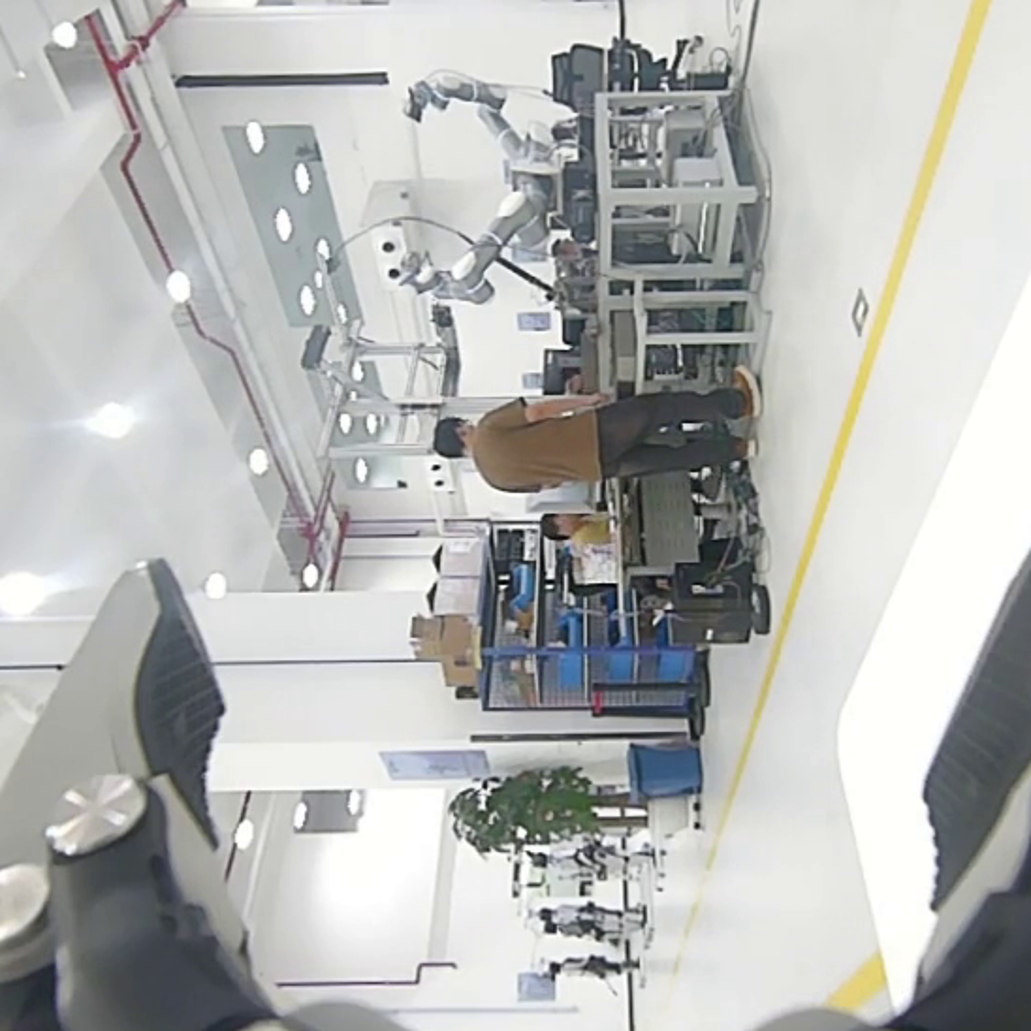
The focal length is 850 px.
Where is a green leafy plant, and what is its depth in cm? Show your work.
Pixel: (531, 808)
Endpoints: (454, 825), (596, 795)
Size in pixels = √((596 − 454)² + (825 − 795)²) = 145 px
Physical size ≈ 108.7 cm
Depth = focal length × physical size / size in pixels = 850 × 108.7 / 145 = 637.2 cm
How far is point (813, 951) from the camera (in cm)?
317.9
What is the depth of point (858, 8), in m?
2.723
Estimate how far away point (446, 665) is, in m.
5.708
